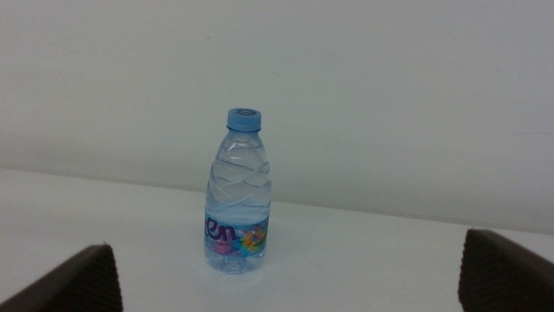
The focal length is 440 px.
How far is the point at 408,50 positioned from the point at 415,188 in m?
0.201

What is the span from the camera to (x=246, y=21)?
579mm

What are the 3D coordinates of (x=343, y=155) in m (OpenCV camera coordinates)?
(0.097, -0.001, 0.640)

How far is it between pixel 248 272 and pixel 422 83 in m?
0.347

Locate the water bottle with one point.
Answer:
(238, 193)

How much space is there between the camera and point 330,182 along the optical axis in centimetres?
65.6

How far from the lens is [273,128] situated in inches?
24.81

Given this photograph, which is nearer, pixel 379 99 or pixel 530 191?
pixel 379 99

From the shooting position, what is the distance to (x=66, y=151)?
65.9cm

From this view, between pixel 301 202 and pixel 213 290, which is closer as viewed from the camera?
pixel 213 290

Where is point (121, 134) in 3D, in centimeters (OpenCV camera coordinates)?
(-23.0, -3.2, 64.6)

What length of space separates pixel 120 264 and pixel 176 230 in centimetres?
8.5

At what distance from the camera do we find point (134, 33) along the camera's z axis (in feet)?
1.943

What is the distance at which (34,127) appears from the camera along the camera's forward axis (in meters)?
0.647

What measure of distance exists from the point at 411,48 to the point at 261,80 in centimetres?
20.2

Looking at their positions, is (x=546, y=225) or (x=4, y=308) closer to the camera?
(x=4, y=308)

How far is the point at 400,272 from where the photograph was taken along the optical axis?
48.6 centimetres

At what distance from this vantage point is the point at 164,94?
0.621 meters
